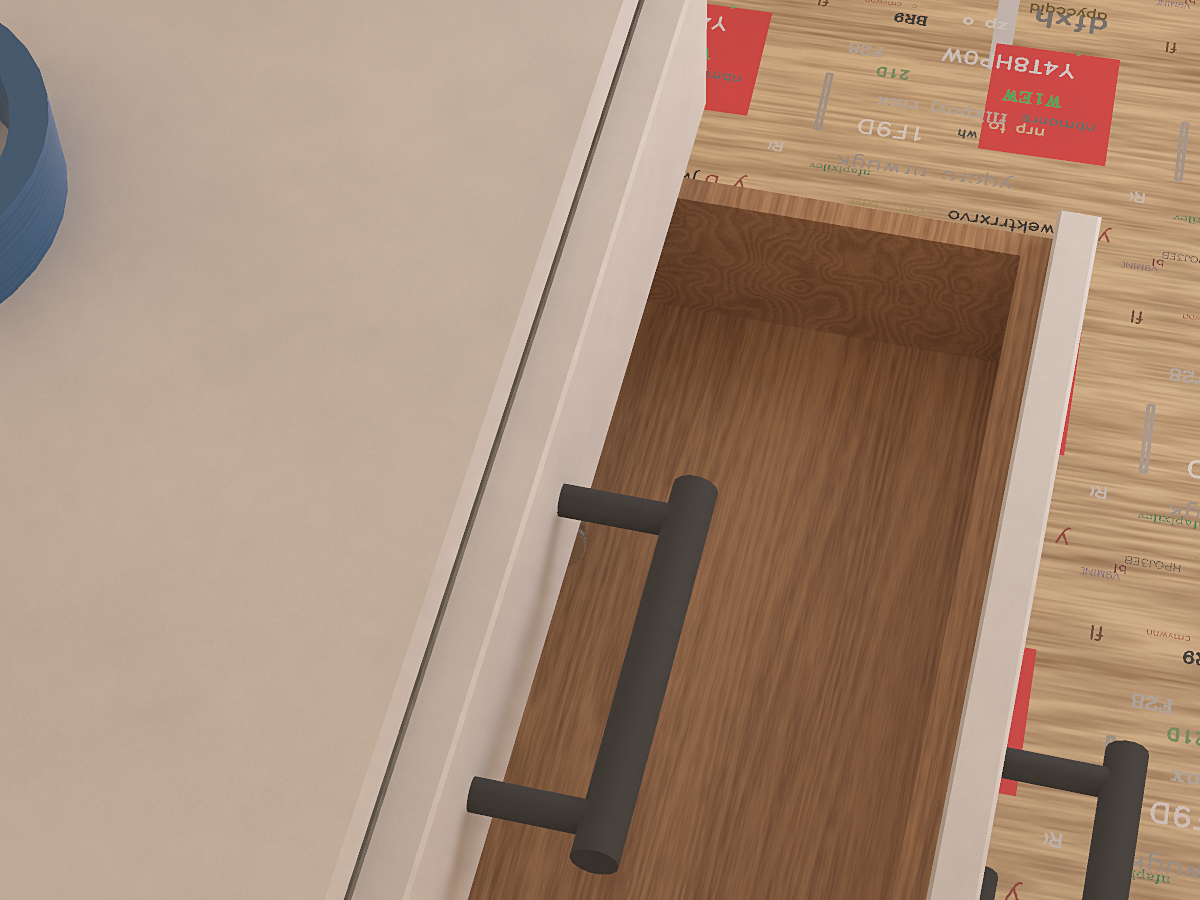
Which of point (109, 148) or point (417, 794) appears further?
point (109, 148)

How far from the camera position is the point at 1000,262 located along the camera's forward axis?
2.514 ft

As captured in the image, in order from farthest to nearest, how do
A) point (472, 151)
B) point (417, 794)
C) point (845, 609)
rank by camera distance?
point (845, 609), point (472, 151), point (417, 794)

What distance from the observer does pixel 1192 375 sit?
1121mm

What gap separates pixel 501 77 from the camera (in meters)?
0.658

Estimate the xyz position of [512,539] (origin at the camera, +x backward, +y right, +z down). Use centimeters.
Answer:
(-60.0, -1.9, 2.0)

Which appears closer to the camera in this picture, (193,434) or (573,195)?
(193,434)

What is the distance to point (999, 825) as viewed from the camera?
1002 mm

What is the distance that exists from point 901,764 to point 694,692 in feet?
0.193

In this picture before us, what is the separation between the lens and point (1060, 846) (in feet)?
3.270

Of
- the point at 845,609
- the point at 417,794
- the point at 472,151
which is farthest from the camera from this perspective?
the point at 845,609

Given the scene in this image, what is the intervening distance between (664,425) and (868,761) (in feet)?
0.404

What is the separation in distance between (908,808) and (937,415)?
0.423 feet

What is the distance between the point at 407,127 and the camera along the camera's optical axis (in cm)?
64.9

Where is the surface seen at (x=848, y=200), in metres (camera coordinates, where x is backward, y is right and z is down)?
(-1.181, 0.107, -0.108)

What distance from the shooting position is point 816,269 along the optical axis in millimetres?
788

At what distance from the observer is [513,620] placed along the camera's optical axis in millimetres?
610

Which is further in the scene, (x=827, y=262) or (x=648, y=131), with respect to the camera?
(x=827, y=262)

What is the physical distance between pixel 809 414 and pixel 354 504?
0.237 meters

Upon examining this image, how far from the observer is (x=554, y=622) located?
29.64 inches

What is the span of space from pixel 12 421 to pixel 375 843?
5.02 inches

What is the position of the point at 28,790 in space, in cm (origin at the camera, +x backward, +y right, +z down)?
(-54.7, -11.4, 6.8)

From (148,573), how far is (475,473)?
75 mm
